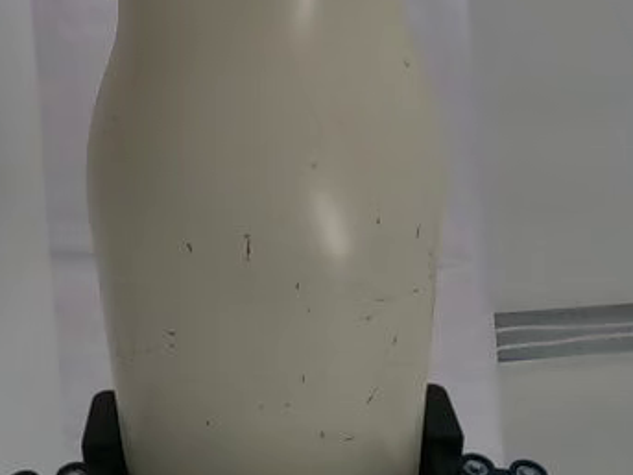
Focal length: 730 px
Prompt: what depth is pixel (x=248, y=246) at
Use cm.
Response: It's roughly 11.3 centimeters from the lens.

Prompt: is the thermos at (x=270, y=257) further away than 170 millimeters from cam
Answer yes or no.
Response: no

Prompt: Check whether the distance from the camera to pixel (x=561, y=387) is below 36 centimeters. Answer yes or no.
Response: no

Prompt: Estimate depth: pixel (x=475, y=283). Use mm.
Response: It's about 551 millimeters away.

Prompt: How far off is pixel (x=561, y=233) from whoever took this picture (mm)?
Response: It's 774 millimeters away.

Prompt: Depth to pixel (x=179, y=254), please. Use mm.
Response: Estimated at 115 millimeters.

